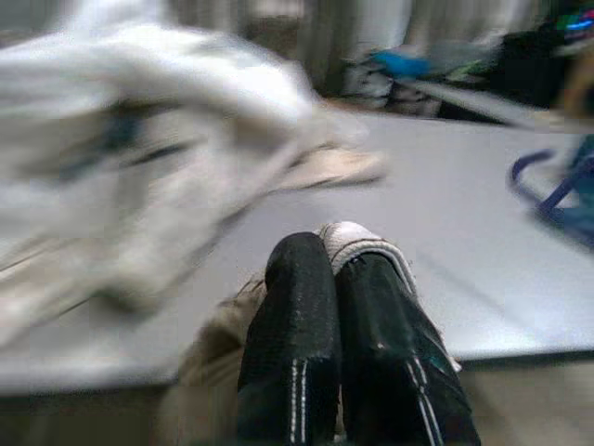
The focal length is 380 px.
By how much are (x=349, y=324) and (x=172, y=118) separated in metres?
0.250

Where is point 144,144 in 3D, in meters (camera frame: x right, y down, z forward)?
(-0.110, -0.055, 0.266)

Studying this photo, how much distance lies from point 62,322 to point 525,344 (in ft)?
0.949

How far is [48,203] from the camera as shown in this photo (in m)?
0.235

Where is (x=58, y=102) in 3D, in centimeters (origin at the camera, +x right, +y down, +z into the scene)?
(-14.7, -7.3, 22.8)

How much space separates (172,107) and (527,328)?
300 mm

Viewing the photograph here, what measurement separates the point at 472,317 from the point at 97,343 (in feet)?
0.783

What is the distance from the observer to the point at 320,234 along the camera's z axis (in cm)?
9.2

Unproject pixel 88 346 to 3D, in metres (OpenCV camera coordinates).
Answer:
(-0.111, 0.065, 0.197)

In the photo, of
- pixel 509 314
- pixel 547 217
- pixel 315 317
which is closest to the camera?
pixel 315 317

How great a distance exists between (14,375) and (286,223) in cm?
21.2

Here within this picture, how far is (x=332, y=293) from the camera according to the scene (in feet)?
0.225

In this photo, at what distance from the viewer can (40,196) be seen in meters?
0.233

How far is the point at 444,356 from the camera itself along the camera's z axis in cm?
6.3

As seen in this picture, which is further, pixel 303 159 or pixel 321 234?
pixel 303 159

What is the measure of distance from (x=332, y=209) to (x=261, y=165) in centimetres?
8.7

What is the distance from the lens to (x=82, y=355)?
0.634 ft

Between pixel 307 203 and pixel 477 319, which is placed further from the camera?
pixel 307 203

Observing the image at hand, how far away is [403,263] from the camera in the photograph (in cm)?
8.4

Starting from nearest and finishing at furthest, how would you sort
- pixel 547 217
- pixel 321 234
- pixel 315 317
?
pixel 315 317 → pixel 321 234 → pixel 547 217

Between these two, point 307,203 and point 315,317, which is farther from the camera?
point 307,203

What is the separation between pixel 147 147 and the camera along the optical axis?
266 mm

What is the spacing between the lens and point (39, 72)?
0.712 ft
